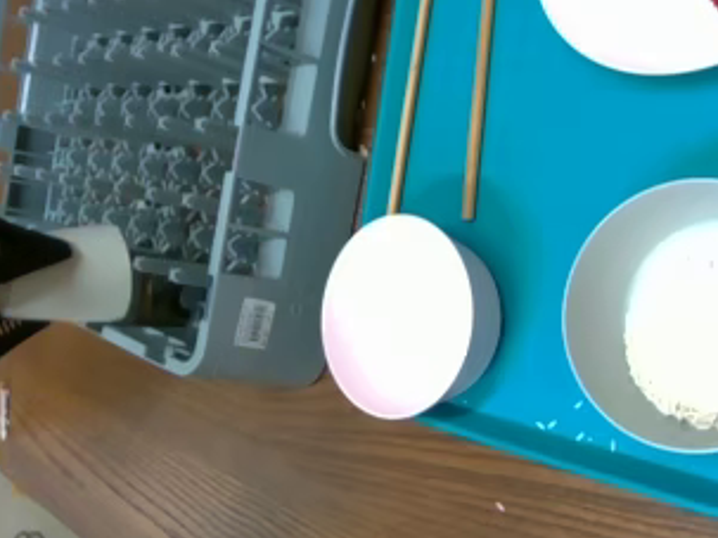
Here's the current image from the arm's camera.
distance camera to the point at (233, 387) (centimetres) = 63.1
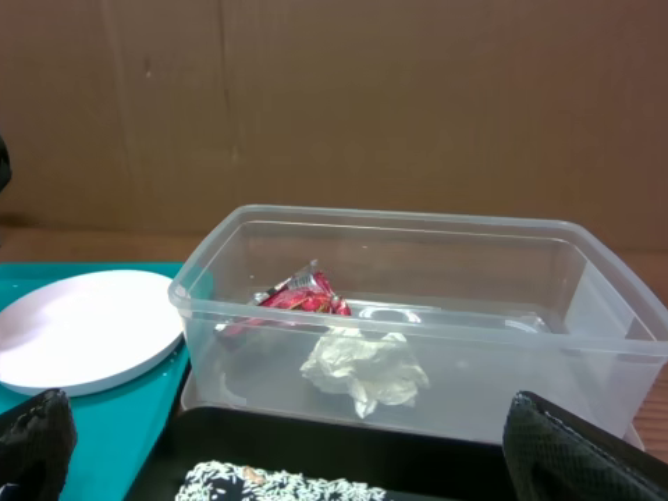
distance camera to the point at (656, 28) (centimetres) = 50.6
